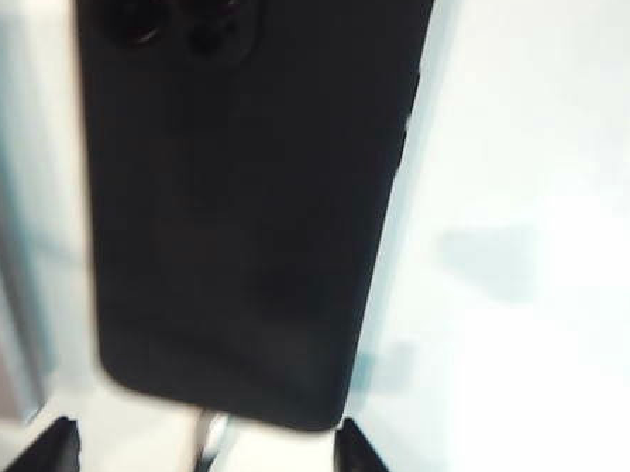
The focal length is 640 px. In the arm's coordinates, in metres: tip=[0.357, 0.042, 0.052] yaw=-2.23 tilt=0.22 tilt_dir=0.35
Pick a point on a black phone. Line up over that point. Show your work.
Black phone: pixel (247, 141)
Where the gripper would land: (294, 223)
Gap right in the image ≈ -0.012 m
Gap up in the image ≈ 0.021 m
Image right, in the arm's axes = (cos(yaw), sin(yaw)) = (cos(-2.23), sin(-2.23)) = (-0.612, -0.790)
Image up, in the arm's axes = (-sin(yaw), cos(yaw)) = (0.790, -0.612)
Move = gap right * image right + gap up * image up = -0.012 * (-0.612, -0.790) + 0.021 * (0.790, -0.612) = (0.024, -0.003) m
New position = tip + move = (0.357, 0.042) + (0.024, -0.003) = (0.381, 0.039) m
Length of the move = sqrt(0.024^2 + (-0.003)^2) = 0.024 m
Already lined up (within 0.02 m)? 0.024 >= 0.02, so no
